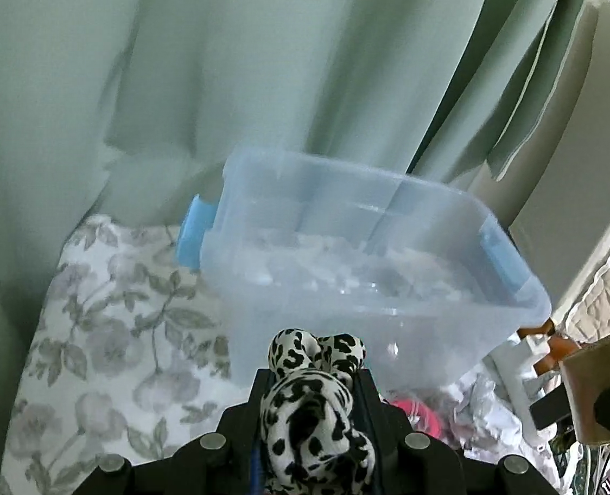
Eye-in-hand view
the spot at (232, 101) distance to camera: 332 mm.
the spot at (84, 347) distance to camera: 294 mm.
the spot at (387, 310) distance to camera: 203 mm.
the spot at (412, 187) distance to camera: 374 mm.
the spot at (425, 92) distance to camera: 323 mm.
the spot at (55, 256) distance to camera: 369 mm.
